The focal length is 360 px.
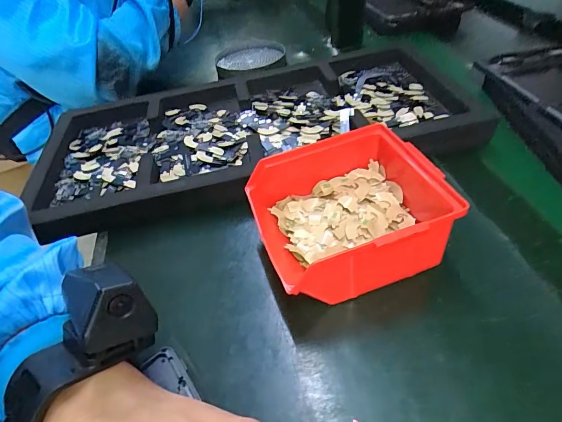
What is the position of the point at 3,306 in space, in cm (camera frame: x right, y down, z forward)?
(-15.0, 5.2, 19.5)

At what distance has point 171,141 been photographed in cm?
42.2

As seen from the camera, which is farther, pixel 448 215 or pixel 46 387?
pixel 448 215

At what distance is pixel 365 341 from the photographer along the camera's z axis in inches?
9.87

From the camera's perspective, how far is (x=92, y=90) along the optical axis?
1.595 feet

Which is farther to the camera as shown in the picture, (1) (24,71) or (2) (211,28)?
(2) (211,28)

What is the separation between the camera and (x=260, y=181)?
0.311 m

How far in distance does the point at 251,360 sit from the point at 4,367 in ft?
0.463

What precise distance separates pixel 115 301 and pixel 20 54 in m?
0.463

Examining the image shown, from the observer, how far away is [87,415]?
0.531 feet

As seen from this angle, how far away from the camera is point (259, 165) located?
30.3 centimetres

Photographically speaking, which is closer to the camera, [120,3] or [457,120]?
[457,120]

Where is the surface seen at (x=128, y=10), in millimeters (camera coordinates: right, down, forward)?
(-224, -295, 530)

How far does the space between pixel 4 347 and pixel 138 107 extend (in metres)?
0.360

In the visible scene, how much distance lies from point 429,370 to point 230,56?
0.555 metres

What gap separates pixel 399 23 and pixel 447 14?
7.5 centimetres

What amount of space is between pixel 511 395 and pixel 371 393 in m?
0.084

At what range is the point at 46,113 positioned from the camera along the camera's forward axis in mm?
632

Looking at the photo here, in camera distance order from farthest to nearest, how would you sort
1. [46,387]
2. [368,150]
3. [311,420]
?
[368,150], [311,420], [46,387]

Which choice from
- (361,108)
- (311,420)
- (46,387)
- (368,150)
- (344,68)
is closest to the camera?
(46,387)

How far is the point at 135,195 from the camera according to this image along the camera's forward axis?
347 mm

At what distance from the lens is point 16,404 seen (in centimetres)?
16.9

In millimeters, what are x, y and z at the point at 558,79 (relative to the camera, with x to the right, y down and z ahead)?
(324, -153, 421)
